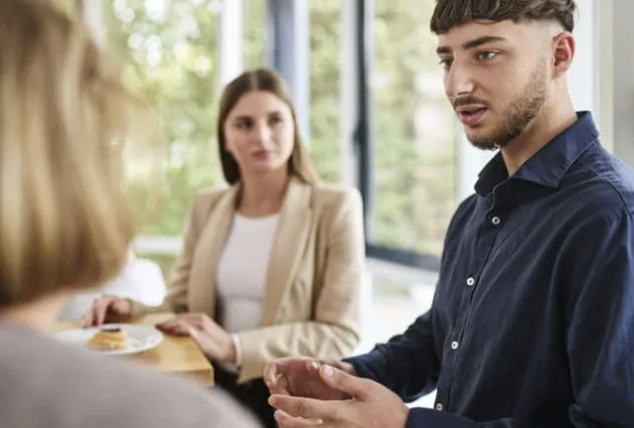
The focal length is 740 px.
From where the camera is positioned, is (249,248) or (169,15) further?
(169,15)

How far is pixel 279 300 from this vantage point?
2168 mm

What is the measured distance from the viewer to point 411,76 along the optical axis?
2849mm

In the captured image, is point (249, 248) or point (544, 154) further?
point (249, 248)

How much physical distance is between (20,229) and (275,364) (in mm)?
923

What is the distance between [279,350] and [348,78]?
1522 millimetres

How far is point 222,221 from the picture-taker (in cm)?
236

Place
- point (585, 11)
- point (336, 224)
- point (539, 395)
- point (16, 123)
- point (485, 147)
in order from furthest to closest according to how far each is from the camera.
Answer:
1. point (336, 224)
2. point (585, 11)
3. point (485, 147)
4. point (539, 395)
5. point (16, 123)

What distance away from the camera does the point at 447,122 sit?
2.60 metres

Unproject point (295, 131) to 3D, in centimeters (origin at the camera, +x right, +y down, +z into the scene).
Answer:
(-7, -26, 235)

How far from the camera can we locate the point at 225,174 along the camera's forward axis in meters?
2.53

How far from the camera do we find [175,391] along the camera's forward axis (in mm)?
453

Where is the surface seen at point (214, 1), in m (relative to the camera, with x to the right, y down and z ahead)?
(-0.49, -1.01, 3.53)

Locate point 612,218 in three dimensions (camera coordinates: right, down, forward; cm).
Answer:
(40, 1, 99)

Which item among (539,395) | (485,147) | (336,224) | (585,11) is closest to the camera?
(539,395)

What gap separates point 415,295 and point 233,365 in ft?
3.09

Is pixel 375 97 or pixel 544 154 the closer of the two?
pixel 544 154

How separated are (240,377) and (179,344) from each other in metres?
0.24

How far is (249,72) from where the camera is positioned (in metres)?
2.35

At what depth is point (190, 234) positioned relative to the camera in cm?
248

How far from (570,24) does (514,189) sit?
312 mm

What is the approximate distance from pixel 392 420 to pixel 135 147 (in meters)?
0.63

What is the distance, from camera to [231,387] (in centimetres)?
213
